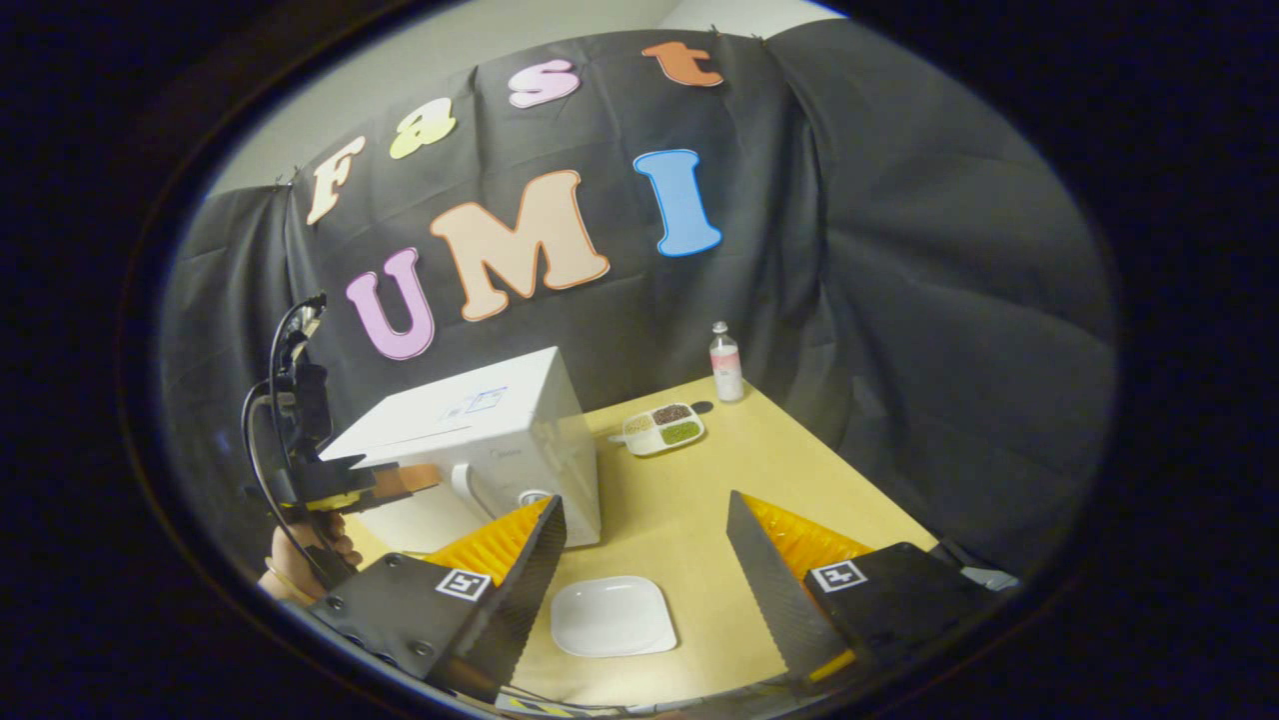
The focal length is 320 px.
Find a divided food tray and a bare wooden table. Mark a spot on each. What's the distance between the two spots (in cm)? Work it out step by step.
Divided food tray: at (662, 427), depth ≈ 62.8 cm
Bare wooden table: at (699, 480), depth ≈ 47.2 cm
Gap across the image ≈ 8.3 cm
Depth gap = 62.8 − 47.2 = 15.6 cm
Distance = √(gap across the image² + depth gap²) = √(8.3² + 15.6²) = 17.7 cm
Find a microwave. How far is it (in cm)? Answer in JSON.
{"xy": [479, 430], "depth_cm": 29.9}
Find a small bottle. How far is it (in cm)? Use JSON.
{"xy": [724, 362], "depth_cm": 61.7}
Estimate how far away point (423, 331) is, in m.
0.648
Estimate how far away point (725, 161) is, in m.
0.601
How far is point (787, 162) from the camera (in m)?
0.604
